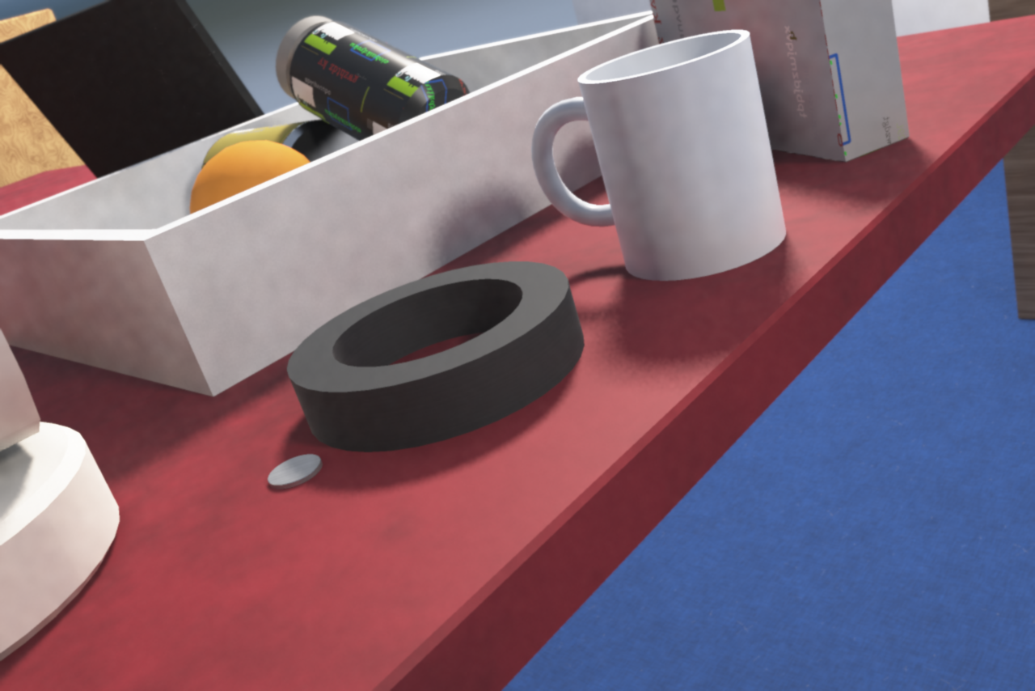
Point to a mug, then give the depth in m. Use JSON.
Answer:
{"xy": [674, 157], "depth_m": 0.383}

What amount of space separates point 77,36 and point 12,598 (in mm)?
667

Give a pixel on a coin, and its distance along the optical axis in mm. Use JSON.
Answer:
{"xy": [294, 472], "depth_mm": 337}

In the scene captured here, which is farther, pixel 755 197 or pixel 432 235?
pixel 432 235

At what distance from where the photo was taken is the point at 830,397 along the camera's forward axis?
1779 mm

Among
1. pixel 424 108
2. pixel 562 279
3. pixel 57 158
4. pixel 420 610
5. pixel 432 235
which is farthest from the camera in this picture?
pixel 57 158

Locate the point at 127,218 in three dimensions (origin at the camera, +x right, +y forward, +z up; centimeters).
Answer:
(-27.5, 69.1, 9.0)

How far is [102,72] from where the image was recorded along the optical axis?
83.9 centimetres

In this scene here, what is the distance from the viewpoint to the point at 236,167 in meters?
0.541

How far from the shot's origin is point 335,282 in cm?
47.7

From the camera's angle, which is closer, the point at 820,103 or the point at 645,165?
the point at 645,165

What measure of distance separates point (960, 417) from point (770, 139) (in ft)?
4.055

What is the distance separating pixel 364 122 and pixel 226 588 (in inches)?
13.86

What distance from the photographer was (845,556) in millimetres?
1376

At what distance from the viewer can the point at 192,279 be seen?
425 millimetres

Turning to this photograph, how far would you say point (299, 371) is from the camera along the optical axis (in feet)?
1.188

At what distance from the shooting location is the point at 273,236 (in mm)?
451

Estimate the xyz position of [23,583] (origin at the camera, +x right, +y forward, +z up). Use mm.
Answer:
(-144, 285, -69)

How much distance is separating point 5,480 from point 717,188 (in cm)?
27.5
